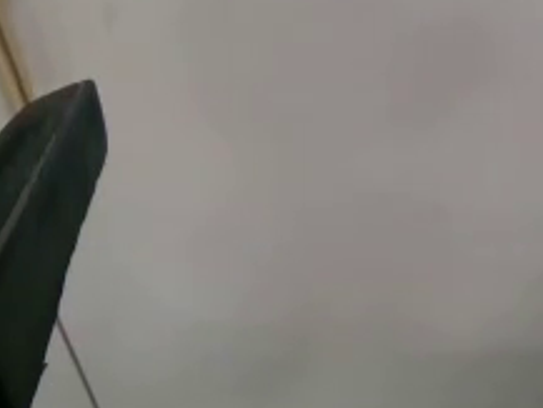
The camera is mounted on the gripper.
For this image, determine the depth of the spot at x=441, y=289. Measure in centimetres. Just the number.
44.4

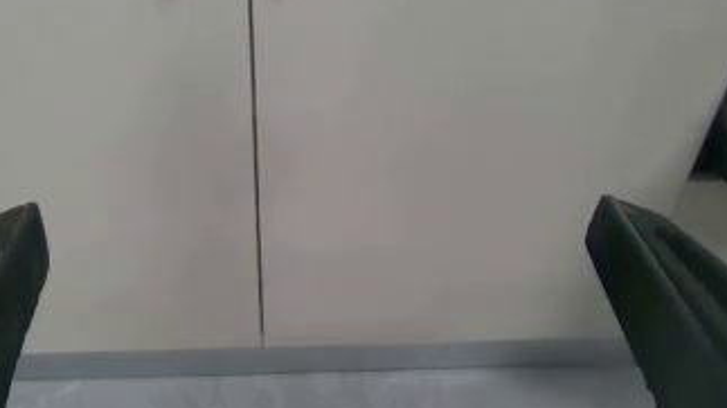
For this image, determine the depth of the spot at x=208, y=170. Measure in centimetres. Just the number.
67.8

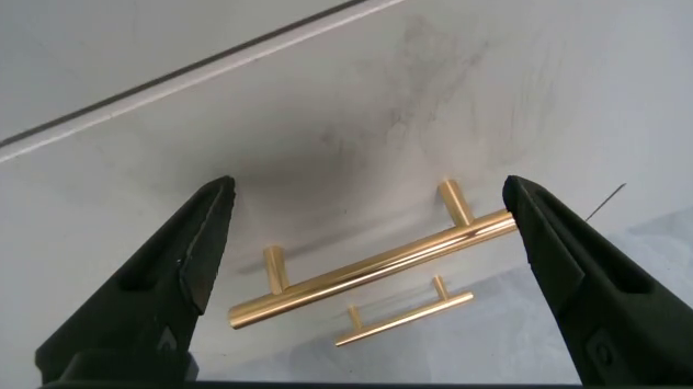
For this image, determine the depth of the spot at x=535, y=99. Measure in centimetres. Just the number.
15.6

